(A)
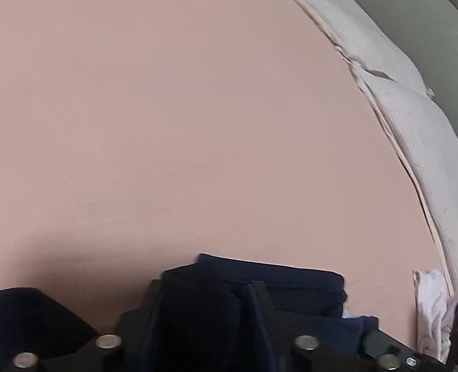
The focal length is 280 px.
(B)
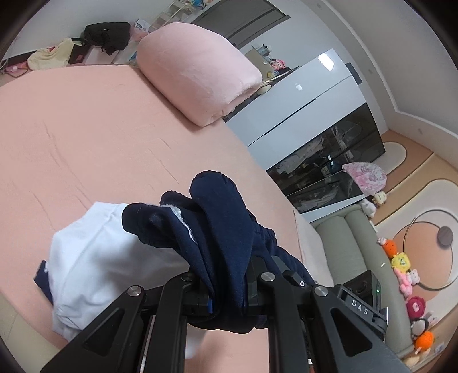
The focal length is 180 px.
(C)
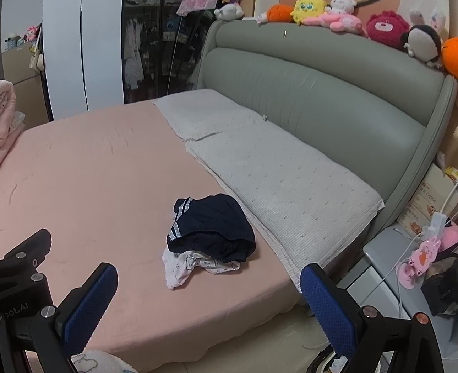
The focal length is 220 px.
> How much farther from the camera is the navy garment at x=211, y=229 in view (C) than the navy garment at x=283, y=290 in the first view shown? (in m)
0.344
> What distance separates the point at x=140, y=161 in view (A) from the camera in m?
0.148
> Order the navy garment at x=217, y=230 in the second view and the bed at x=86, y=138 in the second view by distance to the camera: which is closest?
navy garment
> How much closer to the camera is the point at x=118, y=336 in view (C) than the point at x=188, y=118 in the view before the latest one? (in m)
0.432
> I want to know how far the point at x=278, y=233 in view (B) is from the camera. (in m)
0.913
